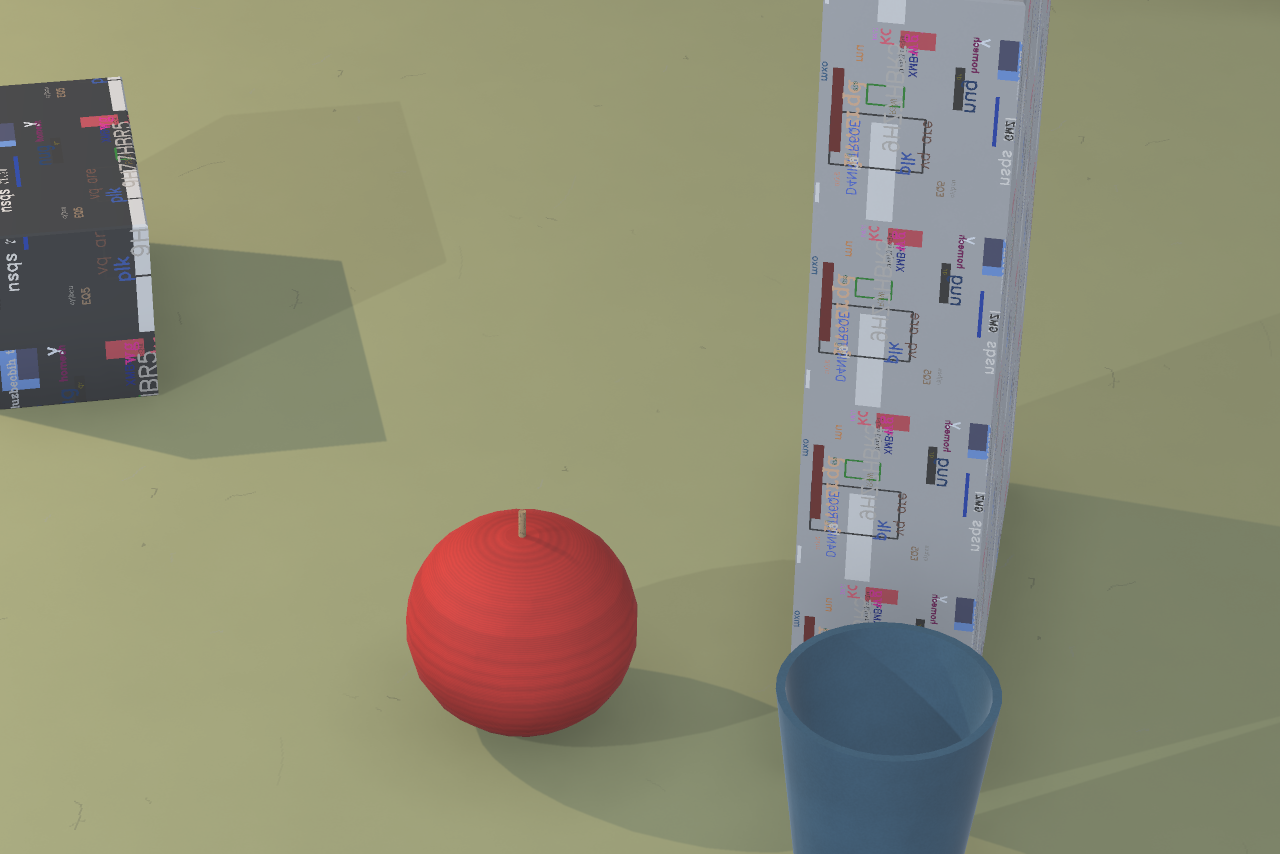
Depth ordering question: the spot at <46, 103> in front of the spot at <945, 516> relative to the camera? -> no
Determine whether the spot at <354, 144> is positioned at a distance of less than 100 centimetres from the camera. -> no
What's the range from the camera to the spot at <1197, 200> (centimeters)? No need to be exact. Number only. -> 167
